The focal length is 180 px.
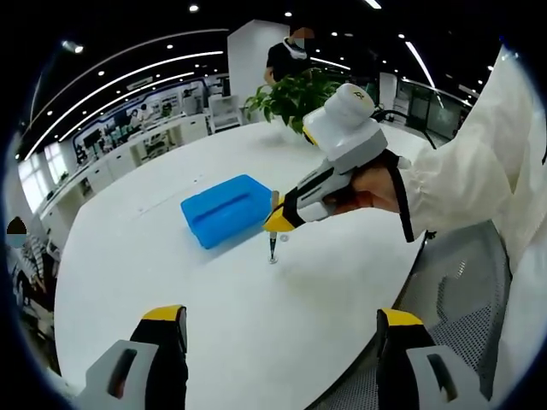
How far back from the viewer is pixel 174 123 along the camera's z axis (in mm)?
1949

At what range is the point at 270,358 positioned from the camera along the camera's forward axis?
0.179 meters

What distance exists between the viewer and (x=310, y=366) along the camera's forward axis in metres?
0.169

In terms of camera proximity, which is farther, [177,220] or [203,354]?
[177,220]

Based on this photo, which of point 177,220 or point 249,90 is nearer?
point 177,220

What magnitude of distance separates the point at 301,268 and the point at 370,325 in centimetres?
14.3

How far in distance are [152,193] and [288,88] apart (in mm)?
617

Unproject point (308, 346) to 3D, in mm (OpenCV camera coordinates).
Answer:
(32, 162, 190)

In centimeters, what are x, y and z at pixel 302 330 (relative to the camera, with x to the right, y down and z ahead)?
(2.5, 14.7, 20.7)

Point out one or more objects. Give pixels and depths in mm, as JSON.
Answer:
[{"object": "tweezers", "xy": [272, 244], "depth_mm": 276}]

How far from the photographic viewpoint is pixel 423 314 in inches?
7.12

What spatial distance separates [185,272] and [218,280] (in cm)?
6.9

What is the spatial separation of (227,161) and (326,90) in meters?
0.467

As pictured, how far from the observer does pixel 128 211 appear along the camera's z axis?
429 mm

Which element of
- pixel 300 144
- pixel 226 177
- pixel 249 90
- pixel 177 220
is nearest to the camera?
pixel 177 220

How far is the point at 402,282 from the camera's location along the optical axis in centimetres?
24.3

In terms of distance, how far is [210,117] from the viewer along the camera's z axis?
2.143 meters

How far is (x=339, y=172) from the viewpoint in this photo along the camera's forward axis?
0.550 ft
